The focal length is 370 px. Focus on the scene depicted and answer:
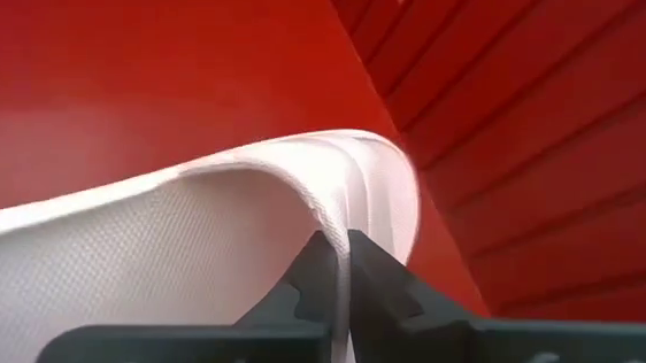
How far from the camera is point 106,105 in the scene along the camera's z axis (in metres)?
0.20

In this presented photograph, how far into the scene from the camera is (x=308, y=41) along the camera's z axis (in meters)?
0.29

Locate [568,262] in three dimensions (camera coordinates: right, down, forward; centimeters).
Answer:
(11.5, 3.8, 18.0)

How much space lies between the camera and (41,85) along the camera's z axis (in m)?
0.19

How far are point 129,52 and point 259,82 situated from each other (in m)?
0.08

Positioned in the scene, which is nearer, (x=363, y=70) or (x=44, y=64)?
(x=44, y=64)

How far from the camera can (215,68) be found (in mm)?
245

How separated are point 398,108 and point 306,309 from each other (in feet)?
0.73

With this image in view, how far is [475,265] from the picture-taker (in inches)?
8.87

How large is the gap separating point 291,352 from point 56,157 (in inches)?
7.75

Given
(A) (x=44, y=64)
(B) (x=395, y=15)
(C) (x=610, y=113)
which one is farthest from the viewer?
(B) (x=395, y=15)

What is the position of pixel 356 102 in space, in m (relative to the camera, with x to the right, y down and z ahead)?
(0.025, -0.058, 0.276)

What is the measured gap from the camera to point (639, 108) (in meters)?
0.15

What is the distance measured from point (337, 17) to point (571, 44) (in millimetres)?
189

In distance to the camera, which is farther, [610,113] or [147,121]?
[147,121]

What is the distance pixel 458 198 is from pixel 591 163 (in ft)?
0.25

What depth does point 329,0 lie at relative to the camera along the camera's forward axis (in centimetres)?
31.8

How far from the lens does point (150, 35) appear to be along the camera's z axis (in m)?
0.23

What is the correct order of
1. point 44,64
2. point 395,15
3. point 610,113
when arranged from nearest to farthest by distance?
1. point 610,113
2. point 44,64
3. point 395,15

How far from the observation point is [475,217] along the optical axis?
222mm

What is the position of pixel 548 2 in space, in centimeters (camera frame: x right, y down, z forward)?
(10.4, -8.3, 17.5)

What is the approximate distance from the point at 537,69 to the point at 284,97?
0.15 m

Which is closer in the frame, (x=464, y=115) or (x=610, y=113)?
(x=610, y=113)
